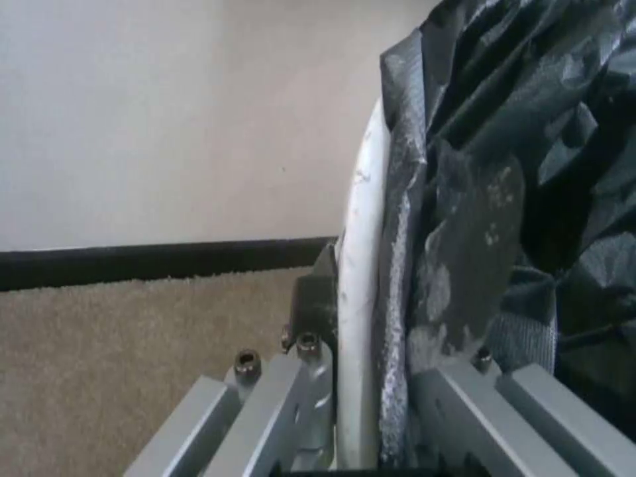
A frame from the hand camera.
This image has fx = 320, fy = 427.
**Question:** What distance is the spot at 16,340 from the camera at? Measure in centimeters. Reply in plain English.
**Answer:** In this image, the depth of the spot at 16,340 is roughly 41.7 centimeters.

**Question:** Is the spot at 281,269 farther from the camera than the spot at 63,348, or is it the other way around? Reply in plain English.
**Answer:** Of the spot at 281,269 and the spot at 63,348, the more distant from the viewpoint is the spot at 281,269.

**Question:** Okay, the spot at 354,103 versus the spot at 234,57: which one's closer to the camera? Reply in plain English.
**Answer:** When the spot at 354,103 and the spot at 234,57 are compared by distance to the camera, the closer is the spot at 234,57.

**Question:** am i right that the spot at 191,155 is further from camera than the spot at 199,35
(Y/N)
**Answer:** Y

